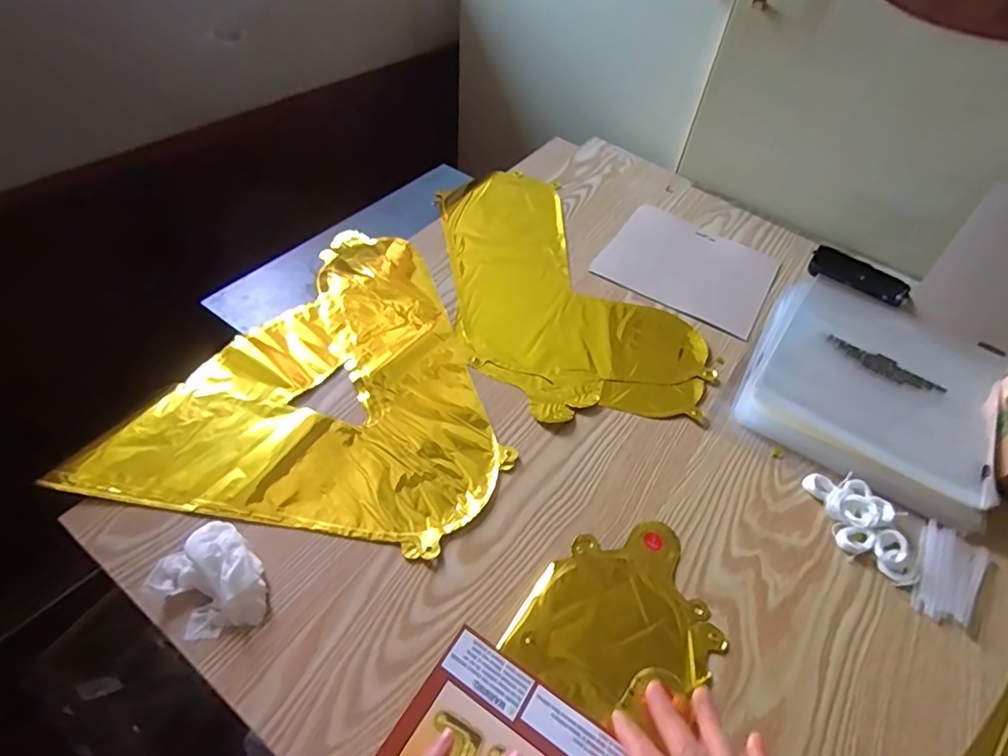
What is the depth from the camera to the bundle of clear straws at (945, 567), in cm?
44.0
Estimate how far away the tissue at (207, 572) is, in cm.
37.6
